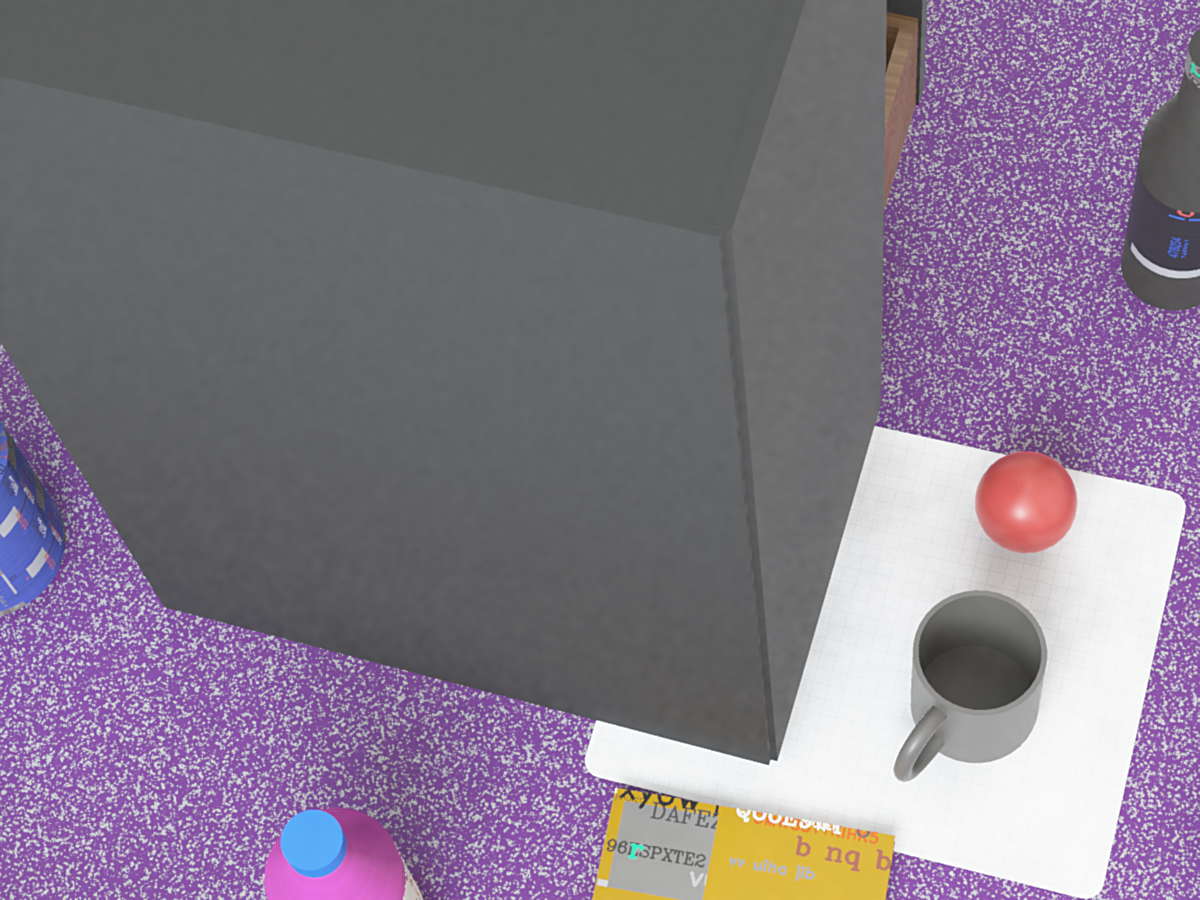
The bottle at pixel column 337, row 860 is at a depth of 1.3 m.
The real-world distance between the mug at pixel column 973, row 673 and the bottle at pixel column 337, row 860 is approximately 0.4 m.
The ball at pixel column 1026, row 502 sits 1.5 m from the camera.
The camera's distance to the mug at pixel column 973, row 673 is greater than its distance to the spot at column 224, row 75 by 0.5 m.
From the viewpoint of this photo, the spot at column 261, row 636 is 1.6 m away.
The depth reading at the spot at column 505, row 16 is 1.0 m.
